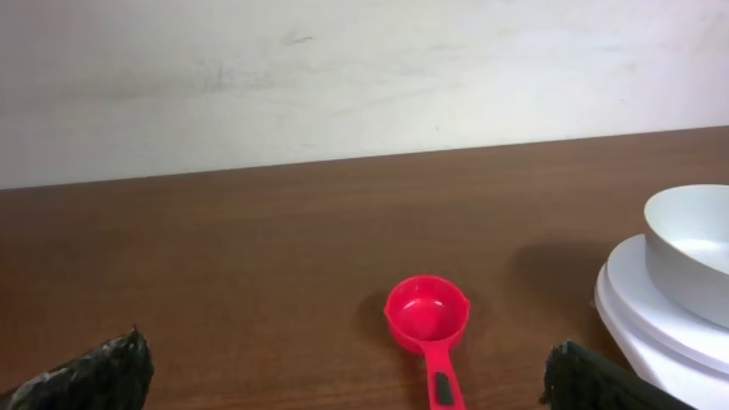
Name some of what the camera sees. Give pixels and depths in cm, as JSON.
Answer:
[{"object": "pale wall", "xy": [331, 67], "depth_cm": 56.3}]

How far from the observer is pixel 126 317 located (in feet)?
1.173

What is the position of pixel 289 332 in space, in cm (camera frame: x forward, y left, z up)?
(33.1, 5.9, -10.0)

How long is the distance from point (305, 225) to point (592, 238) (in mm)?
293

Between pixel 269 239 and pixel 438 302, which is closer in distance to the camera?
pixel 438 302

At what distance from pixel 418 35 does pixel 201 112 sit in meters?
0.310

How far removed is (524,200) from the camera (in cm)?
48.7

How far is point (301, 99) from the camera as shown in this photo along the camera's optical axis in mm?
582

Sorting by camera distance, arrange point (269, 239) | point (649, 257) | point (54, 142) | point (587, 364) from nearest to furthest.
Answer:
point (587, 364) < point (649, 257) < point (269, 239) < point (54, 142)

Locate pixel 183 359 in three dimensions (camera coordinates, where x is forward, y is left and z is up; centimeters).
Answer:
(31.4, 13.6, -11.7)

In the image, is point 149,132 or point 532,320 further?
point 149,132

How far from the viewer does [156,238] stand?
1.535ft

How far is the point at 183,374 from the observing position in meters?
0.302

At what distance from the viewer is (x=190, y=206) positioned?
1.733 ft

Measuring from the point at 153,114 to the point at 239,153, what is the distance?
0.413ft

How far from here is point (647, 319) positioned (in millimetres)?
272

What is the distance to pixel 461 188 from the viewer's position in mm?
519

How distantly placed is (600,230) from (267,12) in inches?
17.95
